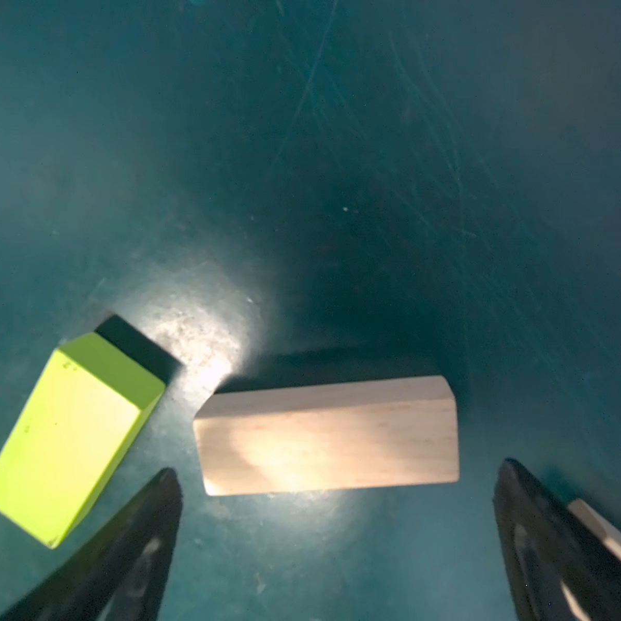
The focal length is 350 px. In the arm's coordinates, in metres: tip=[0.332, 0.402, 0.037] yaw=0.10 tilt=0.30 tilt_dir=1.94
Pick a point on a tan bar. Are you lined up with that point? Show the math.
Tan bar: at (328, 436)
Where the gripper would land: (326, 464)
Offset right in the image ~ 0.001 m
Offset up in the image ~ 0.008 m
Image right, in the arm's axes = (cos(yaw), sin(yaw)) = (cos(0.10), sin(0.10)) = (0.995, 0.100)
Image up, in the arm's axes = (-sin(yaw), cos(yaw)) = (-0.100, 0.995)
Move = offset right * image right + offset up * image up = 0.001 * (0.995, 0.100) + 0.008 * (-0.100, 0.995) = (0.000, 0.008) m
New position = tip + move = (0.332, 0.402) + (0.000, 0.008) = (0.332, 0.410) m
Distance to move = sqrt(0.000**2 + 0.008**2) = 0.008 m
Lined up (within 0.02 m)? 0.008 < 0.02, so yes
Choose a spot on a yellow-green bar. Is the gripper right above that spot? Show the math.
Yellow-green bar: at (71, 436)
Where the gripper would land: (326, 464)
Offset right in the image ~ -0.078 m
Offset up in the image ~ 0.005 m
Image right, in the arm's axes = (cos(yaw), sin(yaw)) = (cos(0.10), sin(0.10)) = (0.995, 0.100)
Image up, in the arm's axes = (-sin(yaw), cos(yaw)) = (-0.100, 0.995)
Move = offset right * image right + offset up * image up = -0.078 * (0.995, 0.100) + 0.005 * (-0.100, 0.995) = (-0.078, -0.003) m
New position = tip + move = (0.332, 0.402) + (-0.078, -0.003) = (0.254, 0.399) m
Distance to move = sqrt((-0.078)**2 + (-0.003)**2) = 0.078 m
Lined up (within 0.02 m)? 0.078 >= 0.02, so no
